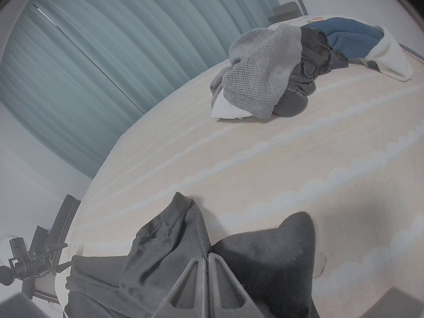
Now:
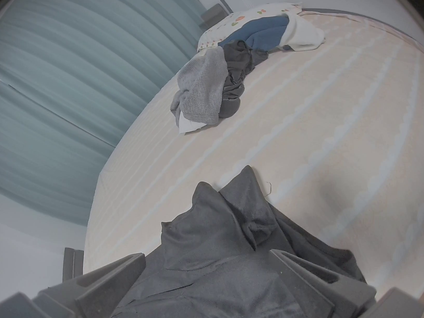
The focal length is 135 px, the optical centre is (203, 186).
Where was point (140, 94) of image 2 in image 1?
[186, 70]
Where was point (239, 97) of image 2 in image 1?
[307, 96]
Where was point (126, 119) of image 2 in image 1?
[164, 90]
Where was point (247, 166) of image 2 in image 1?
[304, 214]
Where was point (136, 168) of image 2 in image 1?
[150, 143]
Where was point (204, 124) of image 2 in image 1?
[248, 114]
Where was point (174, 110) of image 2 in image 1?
[214, 88]
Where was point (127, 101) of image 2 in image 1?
[171, 72]
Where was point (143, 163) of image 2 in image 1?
[158, 140]
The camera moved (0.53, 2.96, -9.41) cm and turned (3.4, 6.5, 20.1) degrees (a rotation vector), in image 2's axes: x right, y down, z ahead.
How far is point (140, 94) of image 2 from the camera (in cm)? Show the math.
Same point in image 1: (186, 70)
Lens distortion: too large to triangulate
Estimated depth ≈ 110.7 cm
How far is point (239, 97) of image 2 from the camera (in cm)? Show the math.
Same point in image 1: (307, 96)
Lens distortion: too large to triangulate
Estimated depth ≈ 27.9 cm
